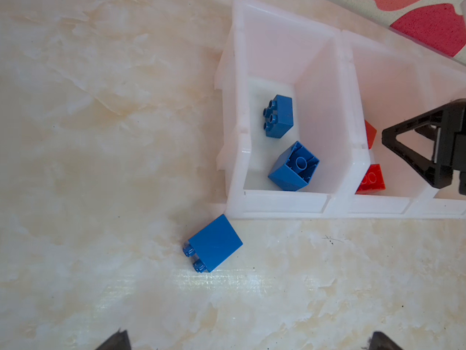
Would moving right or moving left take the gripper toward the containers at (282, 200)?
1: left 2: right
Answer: 2
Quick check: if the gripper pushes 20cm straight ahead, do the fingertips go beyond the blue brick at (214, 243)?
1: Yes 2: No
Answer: 1
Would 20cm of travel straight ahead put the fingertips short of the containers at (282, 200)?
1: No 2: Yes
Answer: 1
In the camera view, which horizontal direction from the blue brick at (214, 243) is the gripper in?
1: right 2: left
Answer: 1
